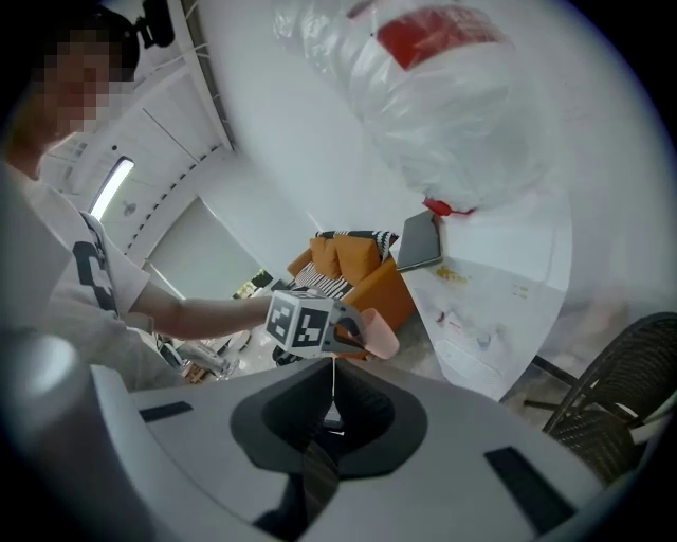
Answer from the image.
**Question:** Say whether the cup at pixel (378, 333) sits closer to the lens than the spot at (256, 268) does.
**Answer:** Yes.

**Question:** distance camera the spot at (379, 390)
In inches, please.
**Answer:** Roughly 2.5 inches.

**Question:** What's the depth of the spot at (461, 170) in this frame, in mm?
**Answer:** About 141 millimeters from the camera.

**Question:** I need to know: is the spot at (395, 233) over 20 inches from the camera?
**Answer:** Yes.

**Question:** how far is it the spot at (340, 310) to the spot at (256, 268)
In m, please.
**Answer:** Just about 3.045 meters.

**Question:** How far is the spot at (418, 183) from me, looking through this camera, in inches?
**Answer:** Maybe 7.9 inches.

